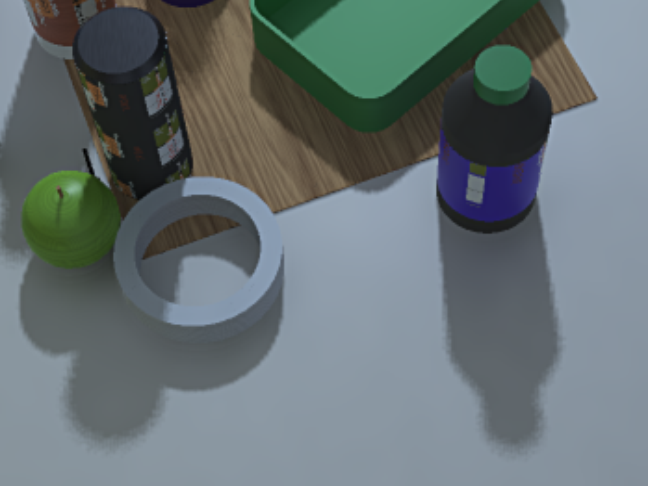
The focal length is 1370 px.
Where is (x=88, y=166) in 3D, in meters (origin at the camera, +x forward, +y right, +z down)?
(0.867, -0.151, -0.049)

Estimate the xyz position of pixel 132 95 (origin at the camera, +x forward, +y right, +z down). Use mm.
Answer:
(753, -106, -82)

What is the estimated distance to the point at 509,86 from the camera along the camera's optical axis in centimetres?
73.6

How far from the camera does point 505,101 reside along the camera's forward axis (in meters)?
0.743

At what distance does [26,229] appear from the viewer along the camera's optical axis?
80.4cm

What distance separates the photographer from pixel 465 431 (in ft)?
2.553

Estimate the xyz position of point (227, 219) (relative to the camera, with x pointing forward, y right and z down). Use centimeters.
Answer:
(84.8, -6.0, -1.4)

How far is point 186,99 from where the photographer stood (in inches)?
35.15

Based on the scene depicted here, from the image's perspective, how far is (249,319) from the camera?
0.804 m

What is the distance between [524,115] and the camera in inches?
29.72

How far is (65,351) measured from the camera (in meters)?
0.809

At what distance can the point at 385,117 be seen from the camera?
0.865 m
